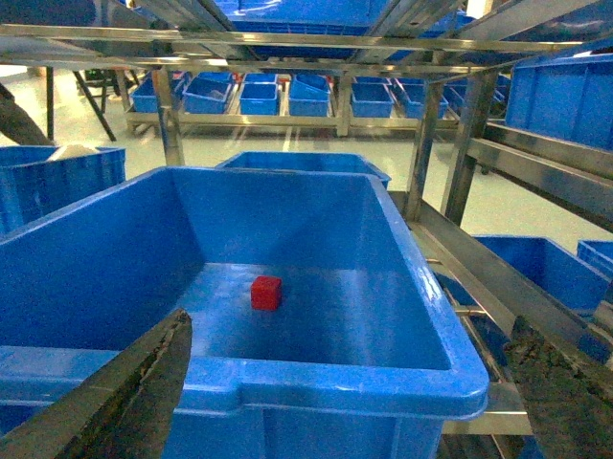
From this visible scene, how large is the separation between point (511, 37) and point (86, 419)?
666 millimetres

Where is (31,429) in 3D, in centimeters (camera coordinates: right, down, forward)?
(-4.5, 3.1, 6.1)

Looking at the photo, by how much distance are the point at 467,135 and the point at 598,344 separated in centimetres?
65.9

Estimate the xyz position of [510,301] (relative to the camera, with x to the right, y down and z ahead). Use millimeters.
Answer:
(307, 102, 596)

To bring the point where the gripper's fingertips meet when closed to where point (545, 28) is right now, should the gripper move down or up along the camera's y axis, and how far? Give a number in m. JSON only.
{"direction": "up", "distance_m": 0.287}

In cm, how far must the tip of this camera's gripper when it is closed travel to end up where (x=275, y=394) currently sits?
8.7

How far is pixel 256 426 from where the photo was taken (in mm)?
185

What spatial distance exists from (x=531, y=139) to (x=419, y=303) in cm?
67.6

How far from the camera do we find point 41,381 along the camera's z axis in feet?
0.560

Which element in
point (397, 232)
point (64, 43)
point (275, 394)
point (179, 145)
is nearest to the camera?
point (275, 394)

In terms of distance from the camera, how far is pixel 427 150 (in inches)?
39.17

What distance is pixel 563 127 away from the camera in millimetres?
823

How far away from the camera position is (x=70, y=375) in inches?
6.83

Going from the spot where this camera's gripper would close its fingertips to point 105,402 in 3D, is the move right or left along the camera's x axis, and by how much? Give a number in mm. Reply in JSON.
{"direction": "left", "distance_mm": 45}

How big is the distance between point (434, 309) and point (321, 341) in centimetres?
27.2

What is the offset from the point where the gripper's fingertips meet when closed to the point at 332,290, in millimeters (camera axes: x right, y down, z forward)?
(20, 60, 496)

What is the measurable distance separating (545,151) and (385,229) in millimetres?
503

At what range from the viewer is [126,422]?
0.070m

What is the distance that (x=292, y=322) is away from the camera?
1.695 ft

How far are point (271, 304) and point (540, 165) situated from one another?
0.521 metres

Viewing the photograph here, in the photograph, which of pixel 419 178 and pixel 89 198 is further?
pixel 419 178

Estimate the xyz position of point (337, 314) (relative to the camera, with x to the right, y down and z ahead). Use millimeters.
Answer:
(33, 109, 538)

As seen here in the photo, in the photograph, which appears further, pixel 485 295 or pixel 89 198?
pixel 485 295

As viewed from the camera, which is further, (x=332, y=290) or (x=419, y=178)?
(x=419, y=178)

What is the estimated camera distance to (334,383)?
6.71 inches

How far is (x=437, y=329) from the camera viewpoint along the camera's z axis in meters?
0.212

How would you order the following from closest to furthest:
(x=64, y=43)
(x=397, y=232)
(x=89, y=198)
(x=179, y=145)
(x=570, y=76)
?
1. (x=397, y=232)
2. (x=89, y=198)
3. (x=64, y=43)
4. (x=570, y=76)
5. (x=179, y=145)
